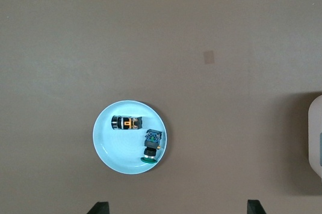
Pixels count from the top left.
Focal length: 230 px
Would you say the light blue plate at [108, 151] is wider than 18 inches?
a) No
b) Yes
a
Guess how far the light blue plate at [108, 151] is from the lens.
a) 33.9 inches
b) 49.3 inches
c) 23.3 inches
d) 16.0 inches
c
Tell me the distance from the viewpoint to the orange switch at [127, 122].
a) 21.6 inches
b) 13.9 inches
c) 8.9 inches
a
